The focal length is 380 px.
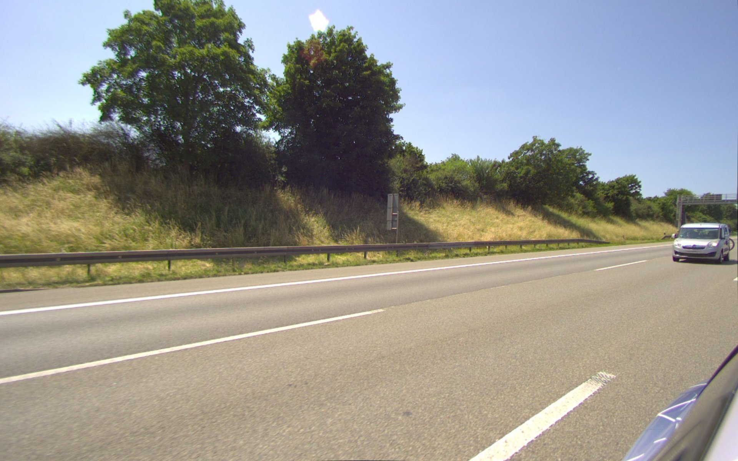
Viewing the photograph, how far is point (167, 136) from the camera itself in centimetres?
2234

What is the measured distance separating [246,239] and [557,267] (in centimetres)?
1282

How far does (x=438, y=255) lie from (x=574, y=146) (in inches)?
2110

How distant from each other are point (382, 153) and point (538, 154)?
86.9ft

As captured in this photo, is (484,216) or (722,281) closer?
(722,281)

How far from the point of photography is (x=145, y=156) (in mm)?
20535

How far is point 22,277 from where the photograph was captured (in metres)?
10.6

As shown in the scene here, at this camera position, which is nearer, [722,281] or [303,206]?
[722,281]

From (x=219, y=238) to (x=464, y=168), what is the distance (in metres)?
30.4

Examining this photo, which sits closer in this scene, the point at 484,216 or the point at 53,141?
the point at 53,141

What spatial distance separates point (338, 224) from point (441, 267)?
8.57 m

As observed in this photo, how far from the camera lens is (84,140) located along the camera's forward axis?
18.6m

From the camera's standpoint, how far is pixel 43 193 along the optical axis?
1519cm

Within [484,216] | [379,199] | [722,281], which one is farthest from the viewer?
[484,216]

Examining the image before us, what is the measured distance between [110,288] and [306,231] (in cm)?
1107

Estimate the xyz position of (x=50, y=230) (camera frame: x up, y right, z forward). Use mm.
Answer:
(-141, -10622, 12910)

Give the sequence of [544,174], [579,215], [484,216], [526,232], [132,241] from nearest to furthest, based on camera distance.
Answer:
[132,241]
[526,232]
[484,216]
[544,174]
[579,215]

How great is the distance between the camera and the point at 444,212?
1279 inches

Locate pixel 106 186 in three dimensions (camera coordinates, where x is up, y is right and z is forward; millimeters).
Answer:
(1709, -11585, 17166)

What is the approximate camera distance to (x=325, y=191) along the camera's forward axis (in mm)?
26660

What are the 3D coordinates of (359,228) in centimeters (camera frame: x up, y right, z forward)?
(-11, -27, 2276)

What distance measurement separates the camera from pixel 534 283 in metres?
10.3

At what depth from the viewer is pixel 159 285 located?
974 cm
